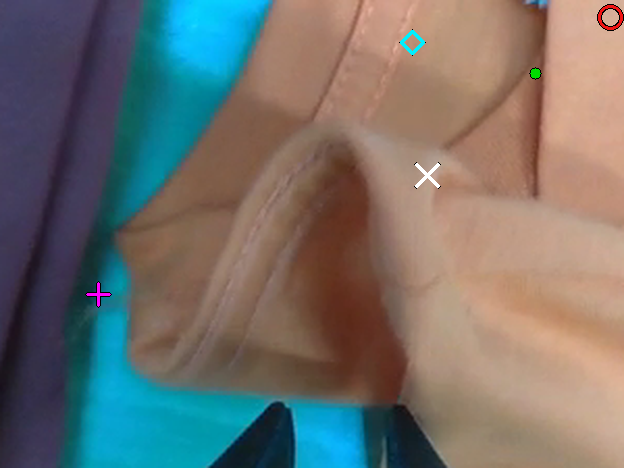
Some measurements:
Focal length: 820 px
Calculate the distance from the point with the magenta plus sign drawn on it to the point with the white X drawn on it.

My estimate is 7.4 cm.

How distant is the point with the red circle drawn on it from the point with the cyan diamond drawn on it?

They're about 4.1 cm apart.

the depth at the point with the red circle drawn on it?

Depth: 16.8 cm.

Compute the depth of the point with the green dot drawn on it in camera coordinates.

The camera is 17.1 cm from the point with the green dot drawn on it.

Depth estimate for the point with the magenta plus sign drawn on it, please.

Depth: 17.6 cm.

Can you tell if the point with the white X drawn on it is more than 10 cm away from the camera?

yes

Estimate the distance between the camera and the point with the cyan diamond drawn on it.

Somewhere near 16.9 cm.

